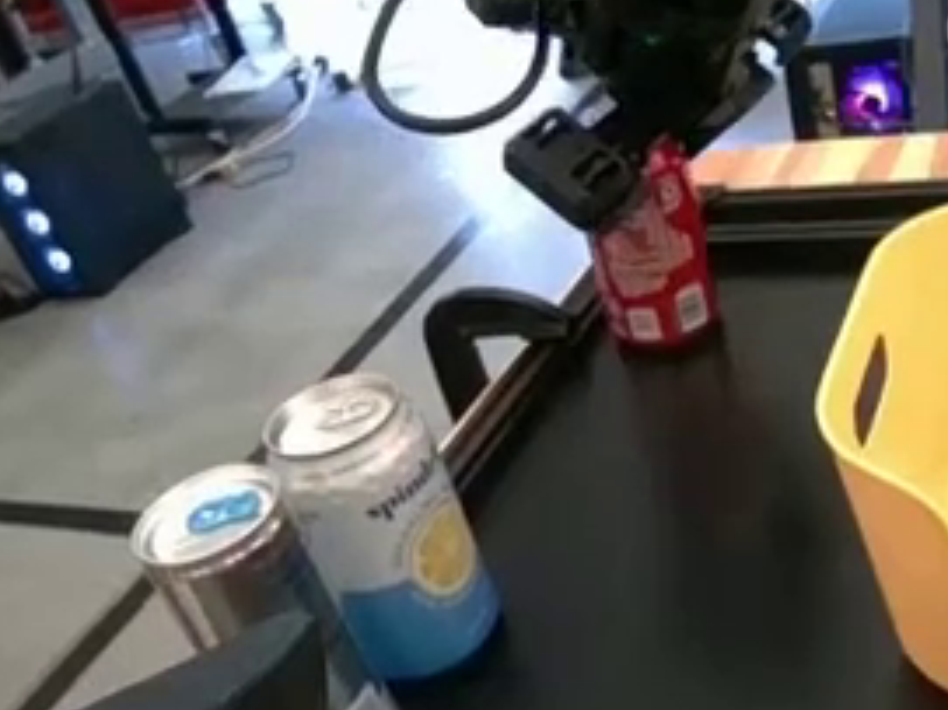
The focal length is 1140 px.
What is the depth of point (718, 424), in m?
0.589
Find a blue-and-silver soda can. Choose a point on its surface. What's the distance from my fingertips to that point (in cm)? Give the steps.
Where the fingertips would meet: at (710, 681), depth ≈ 11.0 cm
Blue-and-silver soda can: at (372, 501), depth ≈ 42.9 cm
Forward = object depth - fingertip depth = 42.9 - 11.0 = 31.9 cm
Right of the fingertips ≈ -9.8 cm
Down from the fingertips ≈ -1.2 cm
Distance = √(forward² + right² + down²) = √(31.9² + (-9.8)² + (-1.2)²) = 33.4 cm
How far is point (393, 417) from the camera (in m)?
0.436
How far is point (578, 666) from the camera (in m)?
0.476
